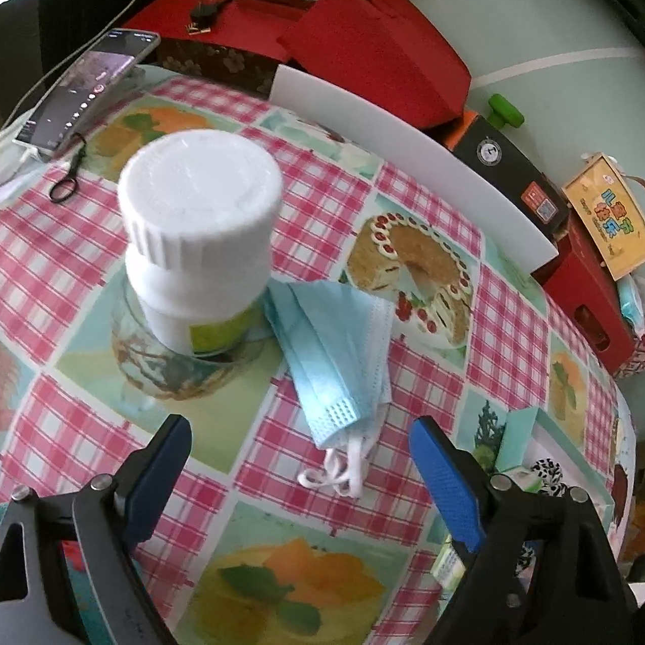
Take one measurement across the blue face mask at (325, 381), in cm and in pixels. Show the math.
True size ≈ 11.1 cm
Endpoints: (322, 485), (329, 281)
Size in the image = √((329 - 322)² + (485 - 281)²) = 204 px
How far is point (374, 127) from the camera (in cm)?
27.3
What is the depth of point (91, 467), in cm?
12.2
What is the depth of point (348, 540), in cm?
14.4
